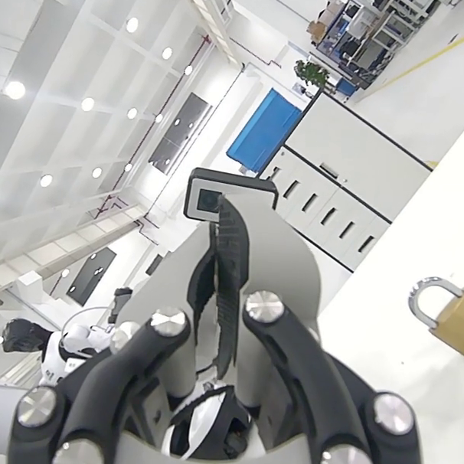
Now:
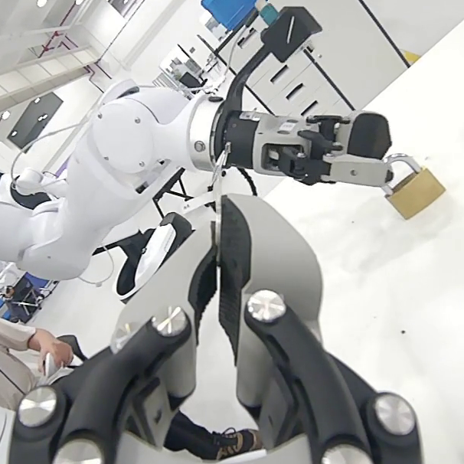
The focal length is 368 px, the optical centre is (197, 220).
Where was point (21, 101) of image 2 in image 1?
[79, 259]
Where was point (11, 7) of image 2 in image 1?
[72, 181]
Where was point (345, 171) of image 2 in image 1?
moved
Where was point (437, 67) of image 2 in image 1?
[456, 175]
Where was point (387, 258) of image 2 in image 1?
[453, 409]
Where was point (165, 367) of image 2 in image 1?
on the gripper
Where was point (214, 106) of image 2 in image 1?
hidden
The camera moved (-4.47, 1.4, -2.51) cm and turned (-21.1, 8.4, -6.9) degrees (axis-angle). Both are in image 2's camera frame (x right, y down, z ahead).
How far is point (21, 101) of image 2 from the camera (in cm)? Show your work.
In image 1: (79, 259)
Lens distortion: too large to triangulate
Depth ~ 543.5 cm
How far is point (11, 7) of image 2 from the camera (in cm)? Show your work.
In image 1: (72, 181)
Lens distortion: too large to triangulate
Depth ~ 477.5 cm
